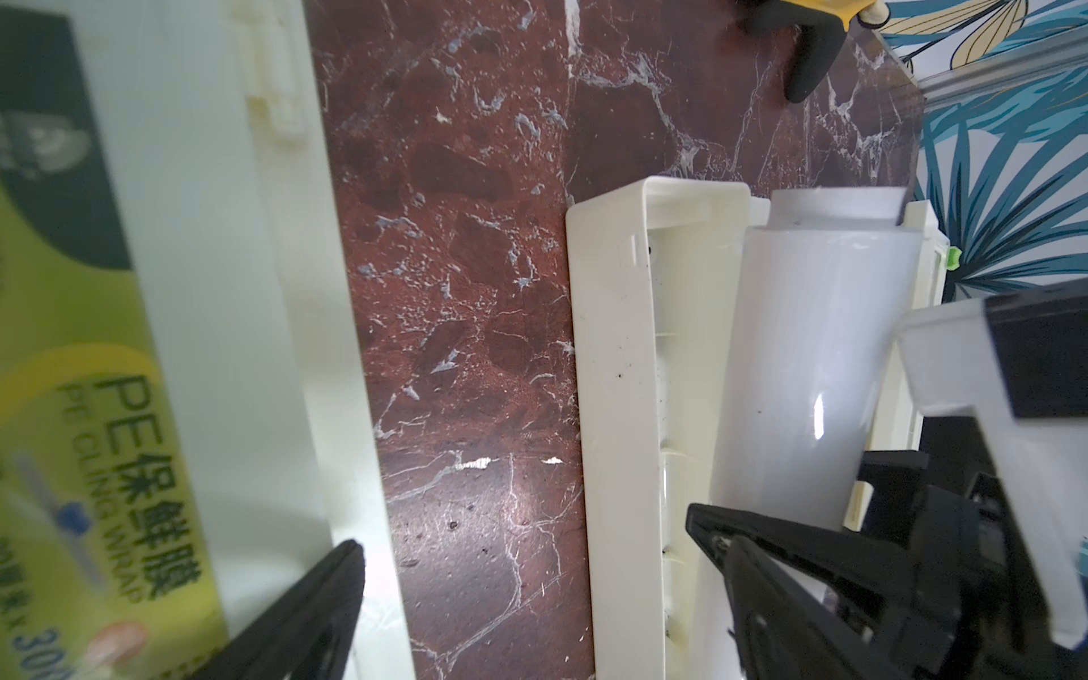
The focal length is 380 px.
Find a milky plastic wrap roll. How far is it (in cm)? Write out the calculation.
Position in the image: (829, 263)
Opposite edges: (774, 516), (844, 189)
Size in the image = sqrt((844 - 774)**2 + (516 - 189)**2) = 334 px
Real size ~ 12.1 cm
Distance from the camera = focal length * real size / size in the image = 380 * 12.1 / 334 = 13.8 cm
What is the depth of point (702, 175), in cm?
29.6
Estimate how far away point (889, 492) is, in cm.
18.3
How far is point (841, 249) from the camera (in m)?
0.130
